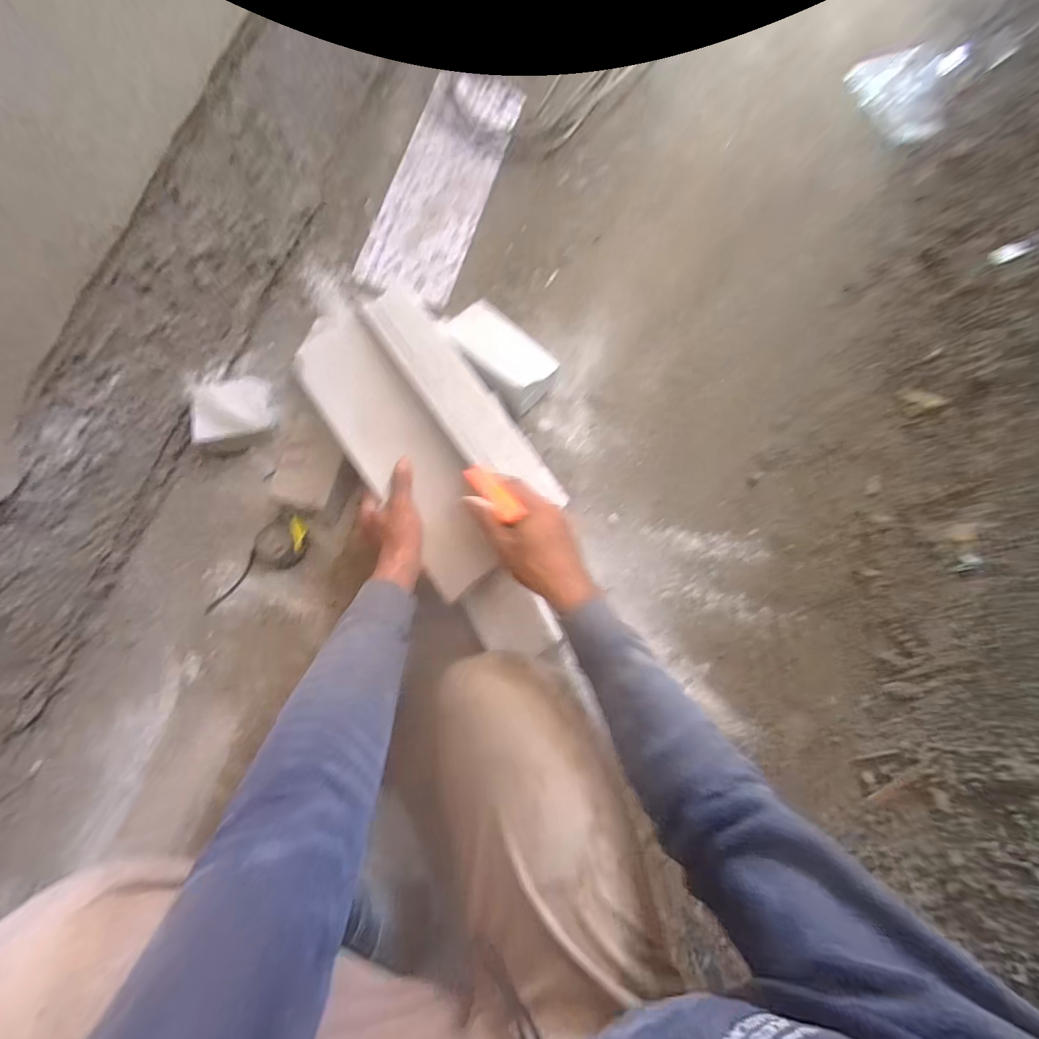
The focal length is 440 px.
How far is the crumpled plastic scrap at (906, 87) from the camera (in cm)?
93.1
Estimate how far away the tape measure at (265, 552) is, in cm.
71.2
